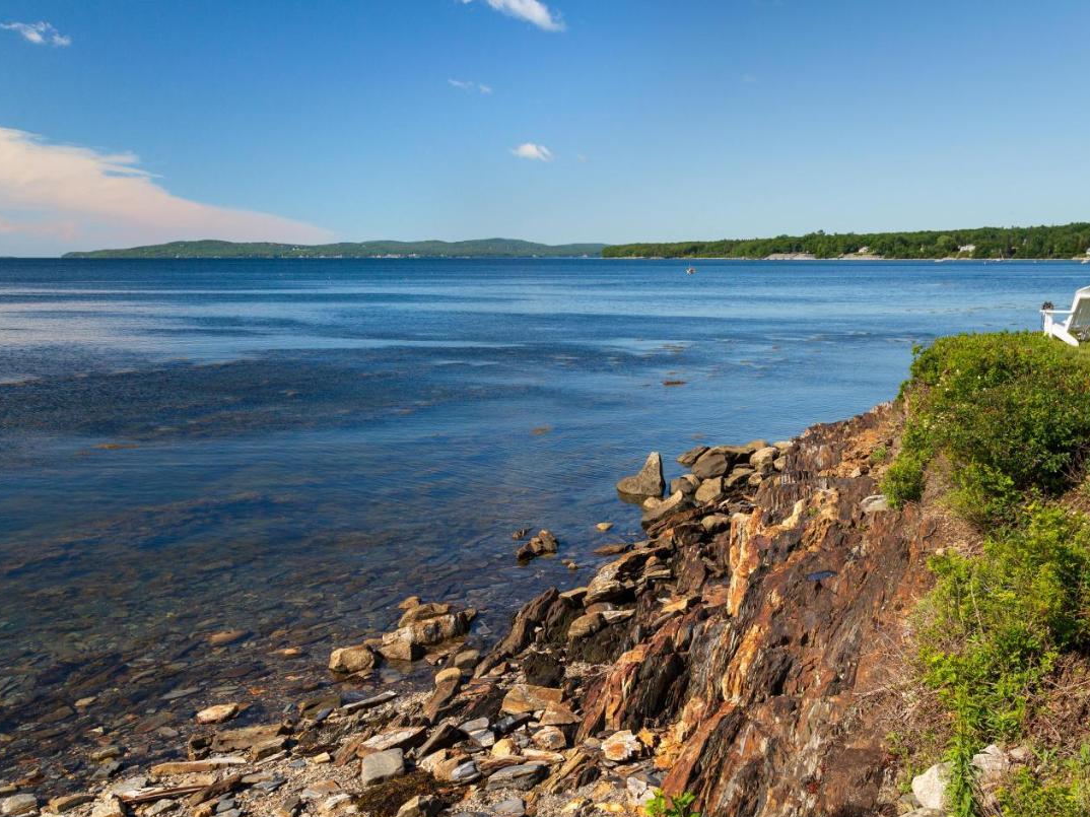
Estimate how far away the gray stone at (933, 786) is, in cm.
619.5
